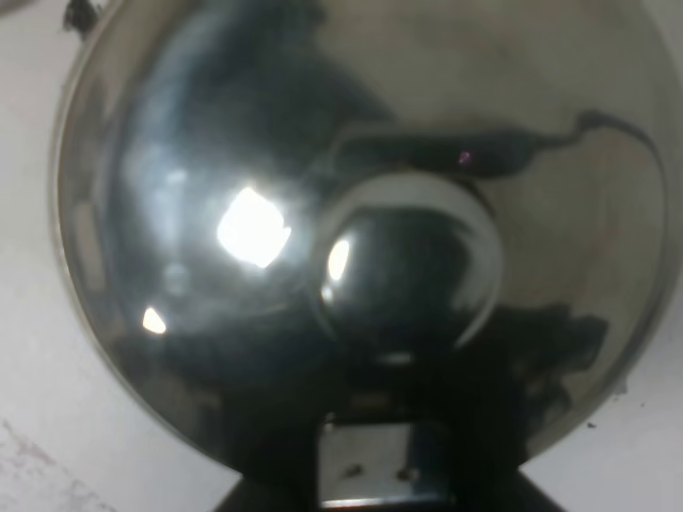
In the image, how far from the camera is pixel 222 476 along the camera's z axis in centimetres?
18.3

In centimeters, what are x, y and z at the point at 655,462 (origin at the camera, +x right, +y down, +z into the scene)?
(8.8, 5.8, 18.5)

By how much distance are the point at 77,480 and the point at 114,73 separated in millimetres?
110

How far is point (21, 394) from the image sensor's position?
0.178 m

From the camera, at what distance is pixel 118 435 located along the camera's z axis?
18.0 centimetres

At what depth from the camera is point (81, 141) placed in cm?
16.5

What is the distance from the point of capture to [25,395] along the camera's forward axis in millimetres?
178

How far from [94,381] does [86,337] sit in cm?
1.2

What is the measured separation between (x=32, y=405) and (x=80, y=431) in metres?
0.015

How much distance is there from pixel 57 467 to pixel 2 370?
31mm

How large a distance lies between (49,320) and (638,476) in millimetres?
168

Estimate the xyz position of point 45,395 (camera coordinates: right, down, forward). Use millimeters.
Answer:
(-81, 37, 179)

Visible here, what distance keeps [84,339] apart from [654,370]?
15.6 centimetres

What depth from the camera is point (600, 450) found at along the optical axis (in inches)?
7.25

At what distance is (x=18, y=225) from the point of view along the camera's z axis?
172mm

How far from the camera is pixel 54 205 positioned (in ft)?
0.558

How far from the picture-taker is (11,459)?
0.181 metres

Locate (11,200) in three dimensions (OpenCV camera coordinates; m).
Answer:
(-0.087, -0.015, 0.171)
